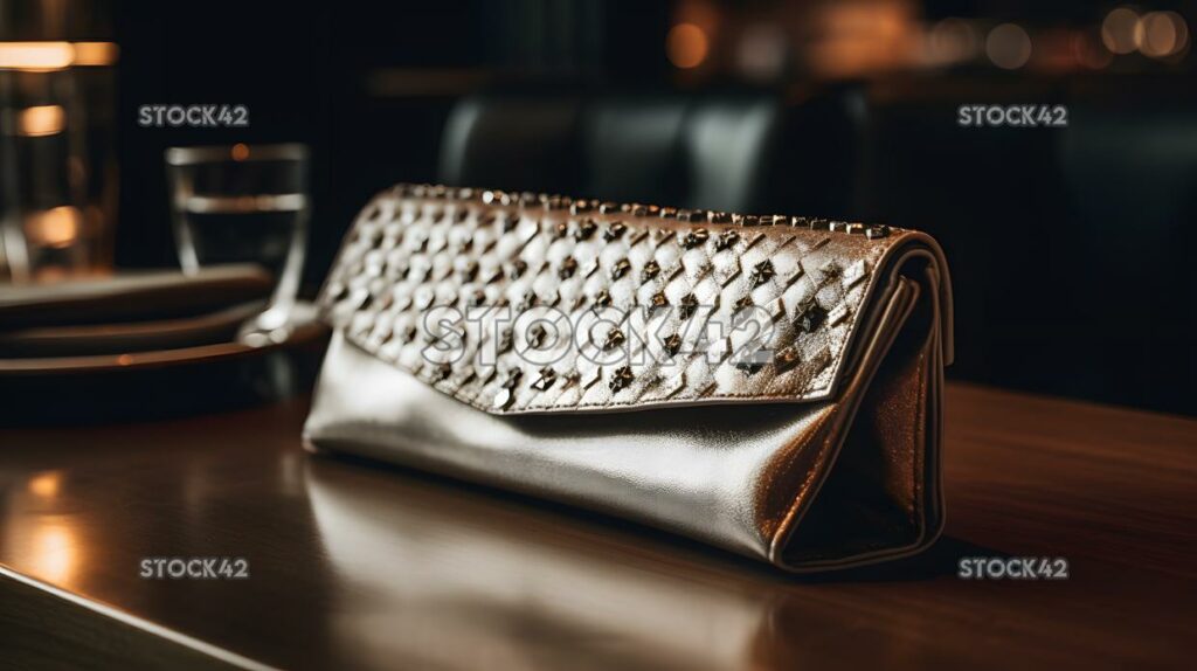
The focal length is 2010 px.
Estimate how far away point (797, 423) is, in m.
0.760
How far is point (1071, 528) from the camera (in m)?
0.804
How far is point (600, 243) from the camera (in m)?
0.835
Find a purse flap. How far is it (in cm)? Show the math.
Pixel: (601, 301)
Edges: (323, 291), (864, 310)
Size in pixels = √((864 − 323)² + (310 − 291)²) = 541 px
Actual size ≈ 22.2 cm
Depth = focal length × actual size ÷ size in pixels = 2010 × 22.2 ÷ 541 = 82.5 cm
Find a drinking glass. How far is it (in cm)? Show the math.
Pixel: (243, 218)
Edges: (214, 149), (289, 332)
Size in pixels = √((289 − 214)² + (332 − 149)²) = 198 px
Actual size ≈ 11.0 cm
Depth = focal length × actual size ÷ size in pixels = 2010 × 11.0 ÷ 198 = 111.7 cm
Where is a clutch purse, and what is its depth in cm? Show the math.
Pixel: (649, 367)
Edges: (323, 310), (941, 410)
Size in pixels = √((941 − 323)² + (410 − 310)²) = 626 px
Actual size ≈ 24.9 cm
Depth = focal length × actual size ÷ size in pixels = 2010 × 24.9 ÷ 626 = 80.0 cm
